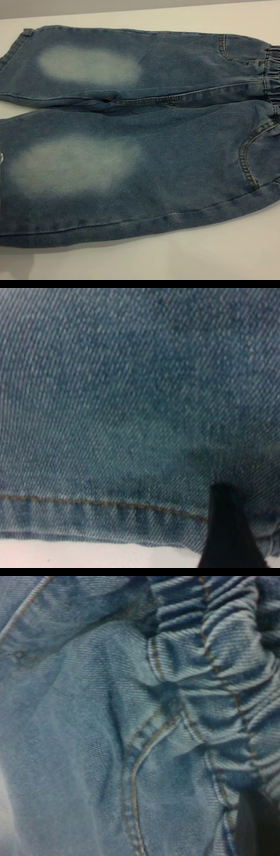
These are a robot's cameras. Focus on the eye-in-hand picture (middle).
camera depth of the stitched hem @ x=83, y=504 (centimeters): 13
camera depth of pixel x=96, y=360 (centimeters): 10
camera depth of pixel x=175, y=553 (centimeters): 14
camera depth of pixel x=82, y=524 (centimeters): 13
camera depth of pixel x=177, y=306 (centimeters): 9
camera depth of pixel x=223, y=330 (centimeters): 9
sensor-to-pixel x=271, y=527 distance (centimeters): 12
camera-to-pixel x=42, y=433 distance (centimeters): 12
